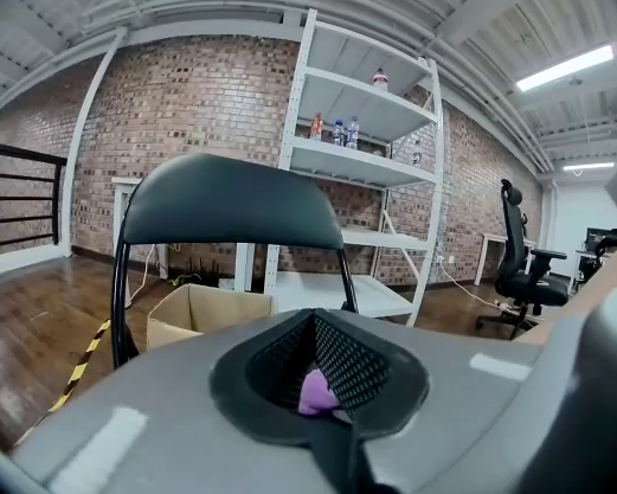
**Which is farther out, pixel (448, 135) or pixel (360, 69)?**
Pixel (448, 135)

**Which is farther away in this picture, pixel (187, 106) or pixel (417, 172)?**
Pixel (187, 106)

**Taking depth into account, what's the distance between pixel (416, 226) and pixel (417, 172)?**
98.5 centimetres

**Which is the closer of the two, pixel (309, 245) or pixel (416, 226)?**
Pixel (309, 245)

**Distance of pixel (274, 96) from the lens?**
118.2 centimetres

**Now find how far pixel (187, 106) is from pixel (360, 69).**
145.8 centimetres

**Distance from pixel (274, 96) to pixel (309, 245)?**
150.8 centimetres

